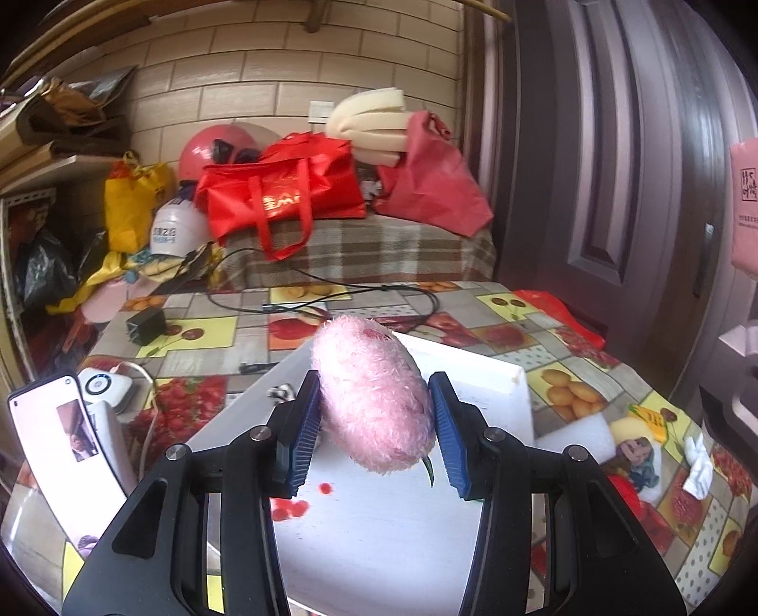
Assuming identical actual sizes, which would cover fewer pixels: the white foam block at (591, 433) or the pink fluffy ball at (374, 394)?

The white foam block.

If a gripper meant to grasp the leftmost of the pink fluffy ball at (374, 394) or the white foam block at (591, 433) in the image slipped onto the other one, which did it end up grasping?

The white foam block.

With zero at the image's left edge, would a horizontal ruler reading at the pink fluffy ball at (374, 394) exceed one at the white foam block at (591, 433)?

No.

